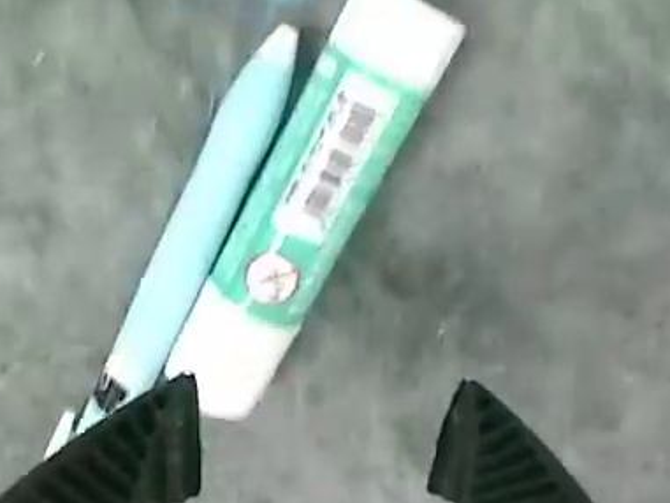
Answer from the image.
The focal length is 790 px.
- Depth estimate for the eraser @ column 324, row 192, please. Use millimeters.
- approx. 138 millimeters
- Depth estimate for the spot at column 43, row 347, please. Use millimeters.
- approx. 159 millimeters
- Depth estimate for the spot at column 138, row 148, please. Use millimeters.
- approx. 147 millimeters
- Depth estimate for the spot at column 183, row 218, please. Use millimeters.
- approx. 147 millimeters
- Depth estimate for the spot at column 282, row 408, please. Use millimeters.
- approx. 168 millimeters
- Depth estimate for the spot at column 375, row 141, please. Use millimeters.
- approx. 137 millimeters
